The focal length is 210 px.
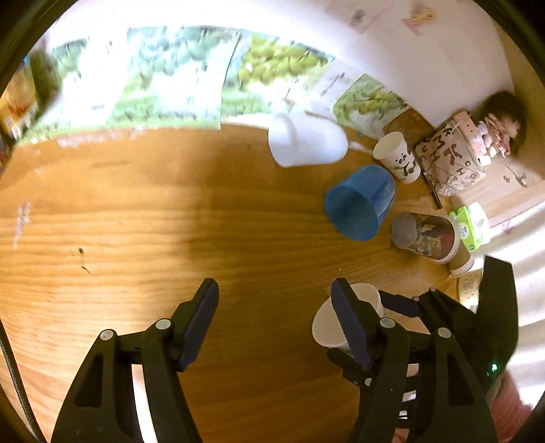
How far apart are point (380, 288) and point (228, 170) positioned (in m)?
0.247

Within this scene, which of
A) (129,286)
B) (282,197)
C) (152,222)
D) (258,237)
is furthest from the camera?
(282,197)

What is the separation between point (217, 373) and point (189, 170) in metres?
0.201

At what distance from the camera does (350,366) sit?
0.135 meters

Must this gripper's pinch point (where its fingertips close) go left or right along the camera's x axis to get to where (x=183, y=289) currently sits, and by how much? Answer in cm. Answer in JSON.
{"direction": "left", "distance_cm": 7.8}

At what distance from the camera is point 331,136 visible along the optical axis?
0.762 ft

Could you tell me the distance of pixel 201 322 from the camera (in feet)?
0.292

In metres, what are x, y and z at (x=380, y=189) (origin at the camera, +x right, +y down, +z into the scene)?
(0.127, -0.045, 0.222)

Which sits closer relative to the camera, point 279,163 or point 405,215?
point 279,163

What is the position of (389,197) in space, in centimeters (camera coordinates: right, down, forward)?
(14.6, -3.8, 23.3)

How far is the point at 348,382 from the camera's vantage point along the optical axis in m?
0.190

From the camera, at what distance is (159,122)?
20.5cm

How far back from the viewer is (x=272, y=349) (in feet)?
0.577

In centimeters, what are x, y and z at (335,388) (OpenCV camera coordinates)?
(7.2, 18.5, 18.2)

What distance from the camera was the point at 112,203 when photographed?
6.28 inches

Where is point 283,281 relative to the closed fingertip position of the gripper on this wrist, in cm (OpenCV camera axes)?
(1.0, 1.9, 7.3)

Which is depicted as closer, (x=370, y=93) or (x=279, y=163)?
(x=279, y=163)

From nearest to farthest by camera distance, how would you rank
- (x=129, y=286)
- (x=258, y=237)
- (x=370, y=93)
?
1. (x=129, y=286)
2. (x=258, y=237)
3. (x=370, y=93)

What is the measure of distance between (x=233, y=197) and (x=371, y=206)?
0.143 metres

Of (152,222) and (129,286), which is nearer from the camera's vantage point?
(129,286)

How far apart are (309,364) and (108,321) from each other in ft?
0.656

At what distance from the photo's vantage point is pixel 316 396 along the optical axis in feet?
0.562

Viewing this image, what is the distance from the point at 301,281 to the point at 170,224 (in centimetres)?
14.1

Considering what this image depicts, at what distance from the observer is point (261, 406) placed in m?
0.149

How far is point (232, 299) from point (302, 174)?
0.171 m

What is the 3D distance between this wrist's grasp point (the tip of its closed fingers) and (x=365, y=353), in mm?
76

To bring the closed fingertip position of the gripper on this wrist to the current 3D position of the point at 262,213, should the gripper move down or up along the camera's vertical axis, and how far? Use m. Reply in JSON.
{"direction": "up", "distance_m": 0.050}
